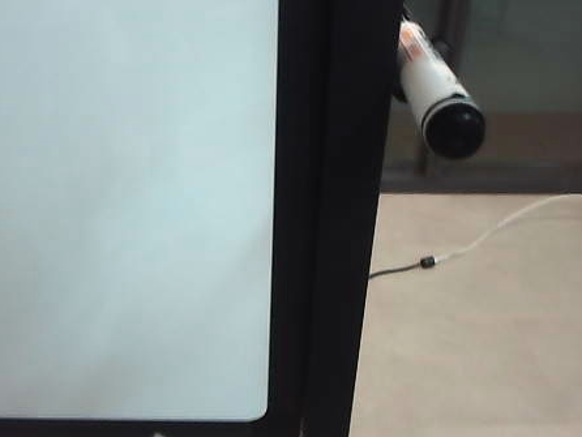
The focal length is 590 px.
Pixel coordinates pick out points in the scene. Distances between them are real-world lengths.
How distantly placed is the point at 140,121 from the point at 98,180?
0.094ft

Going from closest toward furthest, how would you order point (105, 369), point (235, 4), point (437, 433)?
point (235, 4)
point (105, 369)
point (437, 433)

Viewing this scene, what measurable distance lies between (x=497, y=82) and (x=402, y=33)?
1.662 m

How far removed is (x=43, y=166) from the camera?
21.4 centimetres

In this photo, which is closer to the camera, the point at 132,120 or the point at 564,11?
the point at 132,120

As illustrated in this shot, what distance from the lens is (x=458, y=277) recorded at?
5.078 ft

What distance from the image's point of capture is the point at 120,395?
0.886 feet

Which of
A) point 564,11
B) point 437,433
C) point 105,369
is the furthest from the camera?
point 564,11

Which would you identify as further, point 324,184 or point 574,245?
point 574,245

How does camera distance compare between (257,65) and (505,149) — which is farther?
(505,149)

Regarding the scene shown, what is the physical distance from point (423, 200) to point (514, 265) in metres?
0.391

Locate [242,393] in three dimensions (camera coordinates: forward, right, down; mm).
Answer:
(273, -22, 80)

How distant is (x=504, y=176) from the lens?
6.114 feet

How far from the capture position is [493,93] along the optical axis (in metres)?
1.743

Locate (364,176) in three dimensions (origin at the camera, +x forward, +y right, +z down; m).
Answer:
(0.202, 0.025, -0.014)

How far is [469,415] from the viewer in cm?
117.8

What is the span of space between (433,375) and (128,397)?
1096 mm

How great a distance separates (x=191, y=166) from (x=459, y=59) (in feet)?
5.314

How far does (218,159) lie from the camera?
0.214m

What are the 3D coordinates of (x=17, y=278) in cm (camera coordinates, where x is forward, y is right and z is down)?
(23.7, -10.8, 2.4)

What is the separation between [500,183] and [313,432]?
68.91 inches

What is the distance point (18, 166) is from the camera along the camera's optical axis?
0.213 m

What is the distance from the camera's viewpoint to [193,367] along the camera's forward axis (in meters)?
0.263
